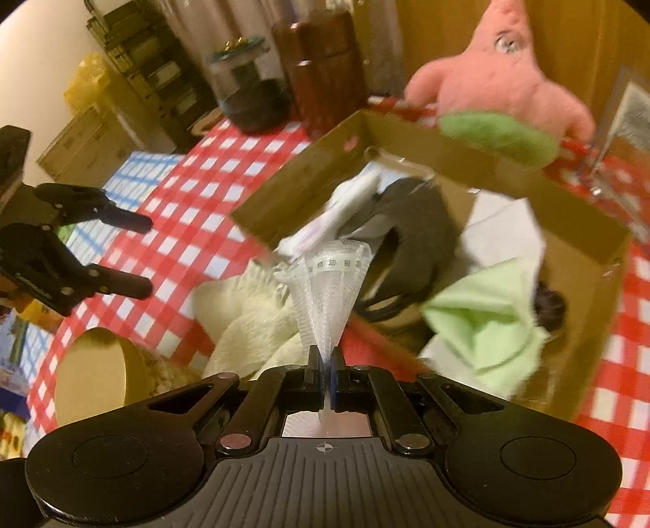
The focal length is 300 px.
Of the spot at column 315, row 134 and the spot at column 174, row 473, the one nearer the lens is the spot at column 174, row 473.
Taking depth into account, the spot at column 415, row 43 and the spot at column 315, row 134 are 219 millimeters apart.
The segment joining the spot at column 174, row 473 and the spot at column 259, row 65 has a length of 517 millimeters.
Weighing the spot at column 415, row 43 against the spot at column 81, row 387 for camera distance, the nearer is the spot at column 81, row 387.
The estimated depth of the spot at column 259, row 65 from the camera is 386 millimeters.
